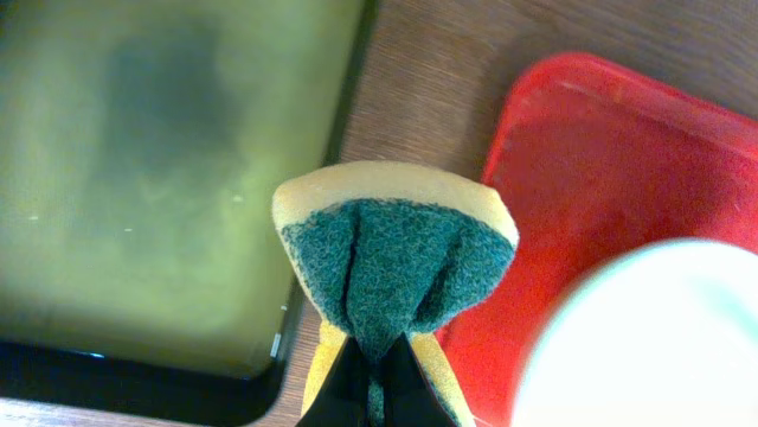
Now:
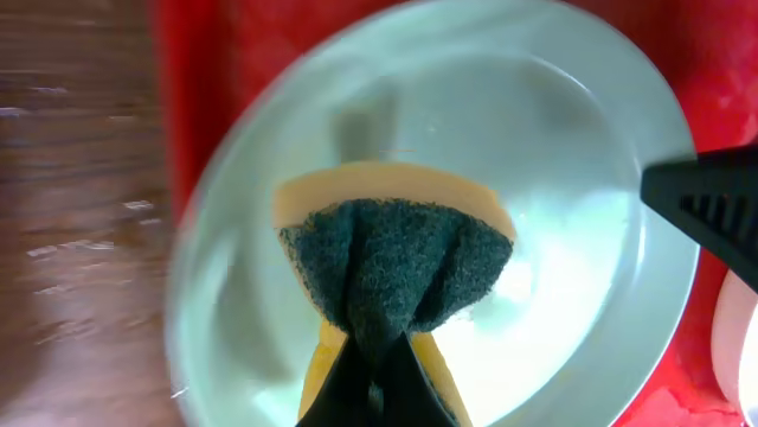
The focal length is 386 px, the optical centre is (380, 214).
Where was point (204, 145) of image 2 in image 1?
hidden
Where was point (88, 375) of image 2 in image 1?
hidden
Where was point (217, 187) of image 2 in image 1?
hidden
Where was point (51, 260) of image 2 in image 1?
hidden
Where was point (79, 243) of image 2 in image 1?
hidden
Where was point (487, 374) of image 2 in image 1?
[568, 411]
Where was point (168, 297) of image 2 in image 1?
hidden
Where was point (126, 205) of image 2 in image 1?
hidden
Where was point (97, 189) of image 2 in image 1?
hidden
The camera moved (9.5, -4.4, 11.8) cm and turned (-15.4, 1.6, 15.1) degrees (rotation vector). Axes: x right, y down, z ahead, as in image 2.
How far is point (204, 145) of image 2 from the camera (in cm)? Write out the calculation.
Same point in image 1: hidden, so can't triangulate
Depth by eye ≈ 11.7 cm
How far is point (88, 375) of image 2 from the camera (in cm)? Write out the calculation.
Same point in image 1: hidden, so can't triangulate
Depth by eye ≈ 12.9 cm
